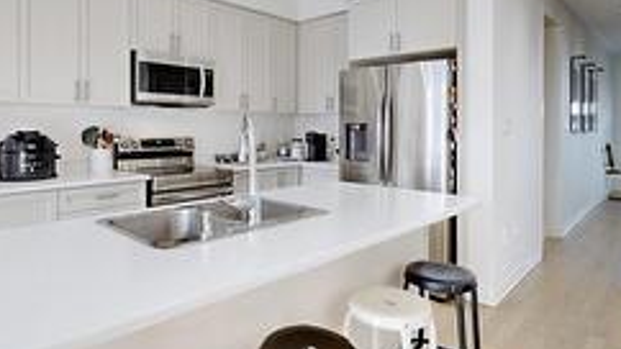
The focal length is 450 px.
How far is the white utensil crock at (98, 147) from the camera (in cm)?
324.0
